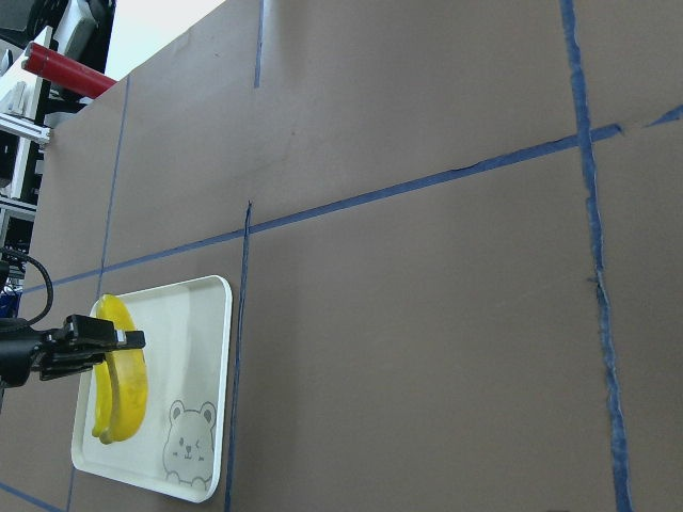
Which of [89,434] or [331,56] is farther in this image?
[89,434]

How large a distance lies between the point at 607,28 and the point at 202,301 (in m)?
0.532

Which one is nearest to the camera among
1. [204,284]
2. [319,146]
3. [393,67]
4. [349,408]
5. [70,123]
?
[349,408]

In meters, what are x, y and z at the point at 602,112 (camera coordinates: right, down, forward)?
(0.195, -0.107, 0.371)

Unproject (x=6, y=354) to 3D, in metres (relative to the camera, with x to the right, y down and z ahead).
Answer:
(-0.338, 0.101, 0.495)

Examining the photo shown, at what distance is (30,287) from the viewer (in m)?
1.096

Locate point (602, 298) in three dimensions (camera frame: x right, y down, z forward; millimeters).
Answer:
(181, 31, 345)

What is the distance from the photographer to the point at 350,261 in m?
0.502

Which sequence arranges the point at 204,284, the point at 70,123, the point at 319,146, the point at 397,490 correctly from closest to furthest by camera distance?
the point at 397,490, the point at 319,146, the point at 204,284, the point at 70,123

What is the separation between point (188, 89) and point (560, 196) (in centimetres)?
63.8

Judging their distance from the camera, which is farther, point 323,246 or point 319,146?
point 319,146

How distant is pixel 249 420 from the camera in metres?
0.552

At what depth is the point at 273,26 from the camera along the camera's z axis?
681 millimetres

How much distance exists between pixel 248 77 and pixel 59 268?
613mm

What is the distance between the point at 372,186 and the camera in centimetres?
50.4

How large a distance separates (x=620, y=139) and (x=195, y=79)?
2.130ft

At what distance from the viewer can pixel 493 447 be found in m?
0.372

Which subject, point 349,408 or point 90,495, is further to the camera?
point 90,495

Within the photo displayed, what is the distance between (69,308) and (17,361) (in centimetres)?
47.0

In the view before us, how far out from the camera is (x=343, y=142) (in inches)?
21.46

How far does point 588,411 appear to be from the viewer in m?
0.335

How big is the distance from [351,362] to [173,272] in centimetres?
36.3

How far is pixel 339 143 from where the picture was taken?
1.800 ft
